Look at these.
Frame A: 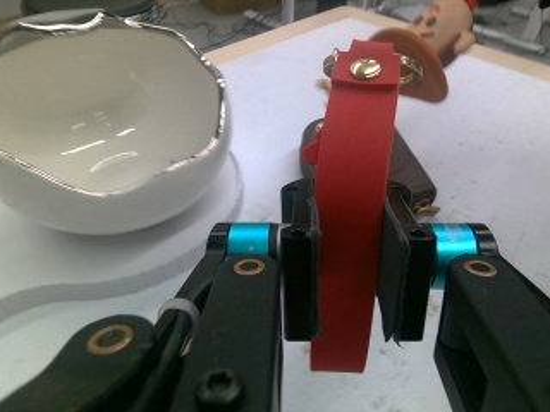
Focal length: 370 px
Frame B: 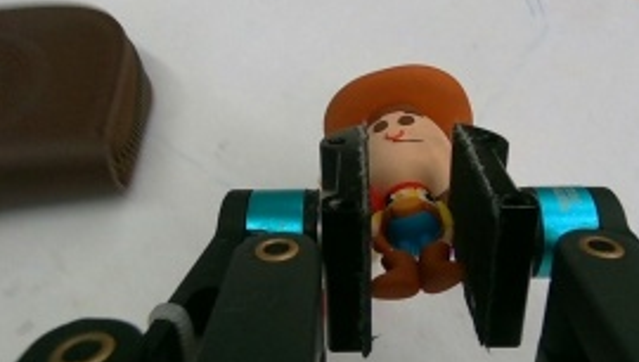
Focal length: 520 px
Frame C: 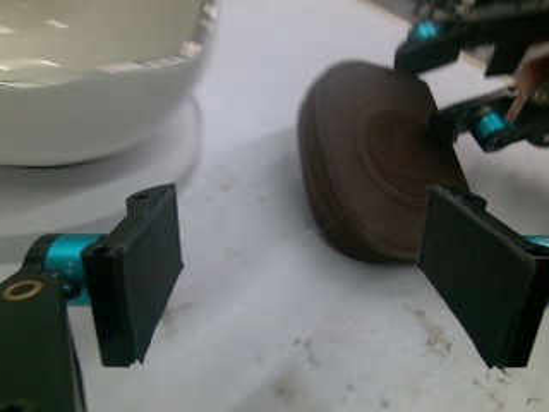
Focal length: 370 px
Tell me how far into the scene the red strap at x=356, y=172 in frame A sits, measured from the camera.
About 8.2 centimetres from the camera.
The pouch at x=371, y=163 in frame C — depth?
Depth: 18.3 centimetres.
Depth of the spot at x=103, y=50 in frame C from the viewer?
The camera is 18.0 centimetres from the spot at x=103, y=50 in frame C.
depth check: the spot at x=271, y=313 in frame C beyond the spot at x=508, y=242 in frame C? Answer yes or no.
Yes
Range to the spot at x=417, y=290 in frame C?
18.4 centimetres, roughly.
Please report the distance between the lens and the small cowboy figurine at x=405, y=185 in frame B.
About 11.5 centimetres from the camera.
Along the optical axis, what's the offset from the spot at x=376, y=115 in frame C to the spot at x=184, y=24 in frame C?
Depth difference is -4.0 centimetres.
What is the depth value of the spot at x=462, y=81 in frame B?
Its depth is about 21.5 centimetres.
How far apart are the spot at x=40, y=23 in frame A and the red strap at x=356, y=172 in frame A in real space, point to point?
Approximately 20.8 centimetres.
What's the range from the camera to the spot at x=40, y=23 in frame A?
Close to 20.7 centimetres.
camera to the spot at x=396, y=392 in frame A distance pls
18.1 centimetres, roughly.
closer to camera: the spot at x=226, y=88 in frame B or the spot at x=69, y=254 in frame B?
The spot at x=69, y=254 in frame B is nearer.
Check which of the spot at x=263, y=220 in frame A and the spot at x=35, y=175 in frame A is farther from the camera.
The spot at x=263, y=220 in frame A is the more distant one.
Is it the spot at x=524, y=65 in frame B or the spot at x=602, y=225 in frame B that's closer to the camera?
The spot at x=602, y=225 in frame B, by the look of it.
